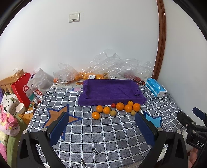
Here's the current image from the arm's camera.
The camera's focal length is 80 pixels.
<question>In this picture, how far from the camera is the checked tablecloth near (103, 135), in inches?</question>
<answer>10.2</answer>
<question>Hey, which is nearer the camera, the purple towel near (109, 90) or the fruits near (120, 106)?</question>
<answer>fruits</answer>
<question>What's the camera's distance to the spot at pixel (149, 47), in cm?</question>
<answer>57.1</answer>
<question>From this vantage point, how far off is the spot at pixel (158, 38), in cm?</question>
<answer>50.9</answer>
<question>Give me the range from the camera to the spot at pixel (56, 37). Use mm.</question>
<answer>461</answer>
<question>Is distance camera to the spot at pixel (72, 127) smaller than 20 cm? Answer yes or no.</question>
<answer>no</answer>
